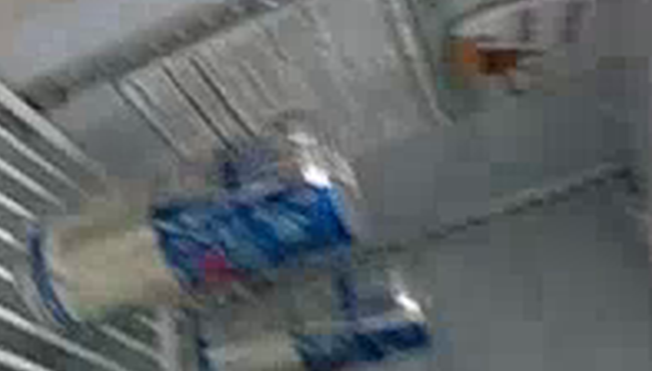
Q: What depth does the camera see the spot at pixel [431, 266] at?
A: That's 56.5 centimetres.
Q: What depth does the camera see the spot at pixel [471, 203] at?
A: That's 51.7 centimetres.
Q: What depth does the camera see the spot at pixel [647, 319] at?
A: That's 51.4 centimetres.
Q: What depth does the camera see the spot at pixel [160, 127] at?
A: That's 37.8 centimetres.
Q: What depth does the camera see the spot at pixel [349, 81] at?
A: That's 38.0 centimetres.
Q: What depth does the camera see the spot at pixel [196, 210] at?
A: That's 26.2 centimetres.
